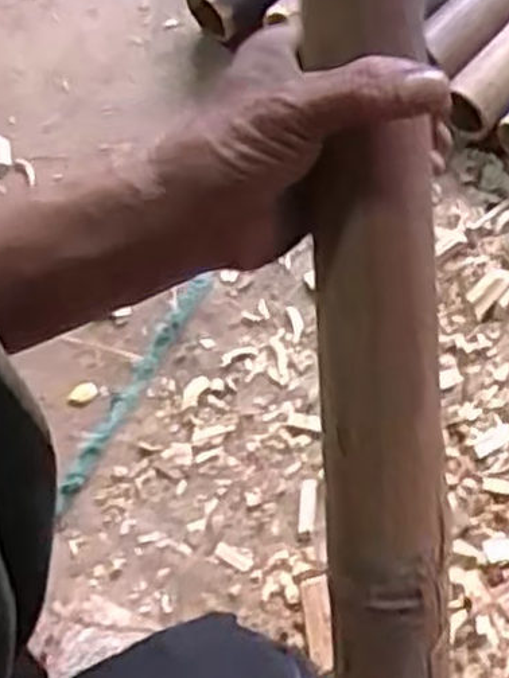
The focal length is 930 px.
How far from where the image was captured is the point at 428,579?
43.8cm

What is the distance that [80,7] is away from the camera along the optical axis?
2.781 feet

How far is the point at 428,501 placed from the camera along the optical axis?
432mm

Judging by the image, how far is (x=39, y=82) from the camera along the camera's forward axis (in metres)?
0.789

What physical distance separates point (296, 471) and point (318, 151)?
318mm

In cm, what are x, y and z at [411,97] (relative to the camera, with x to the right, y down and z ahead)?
(6.3, -9.8, 36.6)

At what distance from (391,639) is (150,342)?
1.056ft

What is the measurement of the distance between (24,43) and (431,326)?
56.4 centimetres

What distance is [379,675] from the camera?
446 mm

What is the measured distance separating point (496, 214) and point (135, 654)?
399 mm

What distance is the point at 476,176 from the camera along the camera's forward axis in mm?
736

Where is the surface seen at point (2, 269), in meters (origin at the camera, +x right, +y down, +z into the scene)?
(-0.101, -0.030, 0.394)

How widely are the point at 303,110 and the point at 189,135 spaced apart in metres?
0.049

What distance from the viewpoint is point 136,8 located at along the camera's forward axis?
0.829m

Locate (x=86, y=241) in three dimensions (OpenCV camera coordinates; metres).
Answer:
(-0.068, -0.041, 0.392)

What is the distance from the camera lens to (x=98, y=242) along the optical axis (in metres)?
0.392

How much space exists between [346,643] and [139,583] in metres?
0.220

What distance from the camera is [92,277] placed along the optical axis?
404mm
